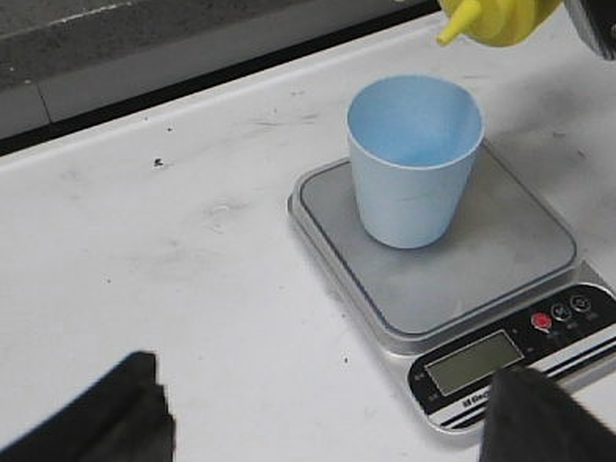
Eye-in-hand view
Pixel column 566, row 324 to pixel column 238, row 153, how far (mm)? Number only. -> 265
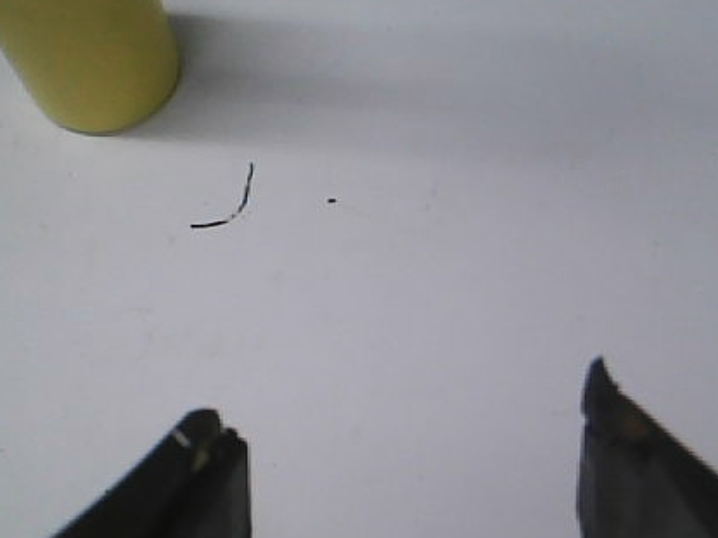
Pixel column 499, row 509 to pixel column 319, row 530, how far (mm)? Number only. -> 63
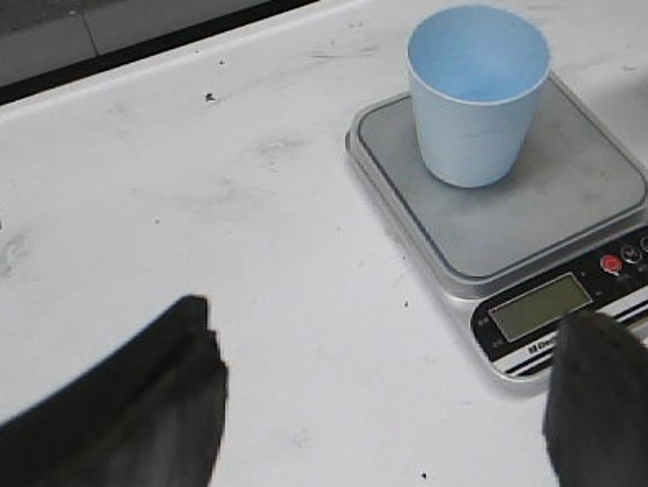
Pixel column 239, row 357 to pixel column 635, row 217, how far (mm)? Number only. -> 235
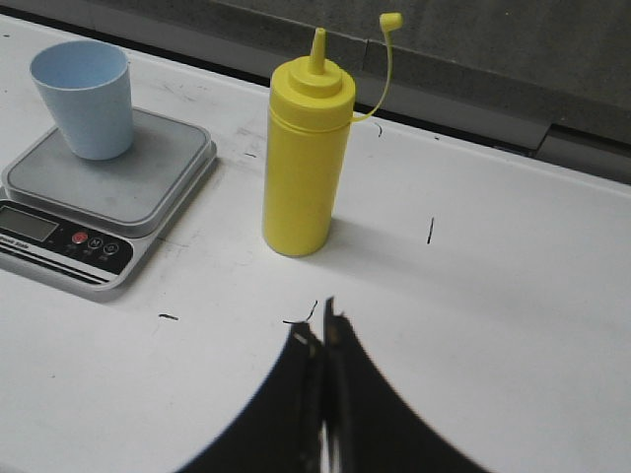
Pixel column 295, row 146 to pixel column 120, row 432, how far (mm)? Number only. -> 231
